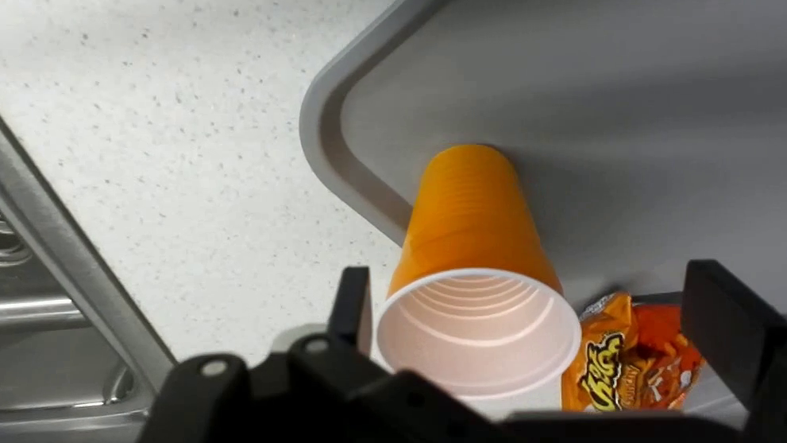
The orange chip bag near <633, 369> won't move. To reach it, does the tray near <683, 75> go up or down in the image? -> Down
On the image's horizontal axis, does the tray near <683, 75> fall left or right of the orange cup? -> Right
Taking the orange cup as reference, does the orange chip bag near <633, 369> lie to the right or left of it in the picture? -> Right
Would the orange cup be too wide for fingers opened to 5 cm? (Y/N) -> Y
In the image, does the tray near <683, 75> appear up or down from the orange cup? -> Up
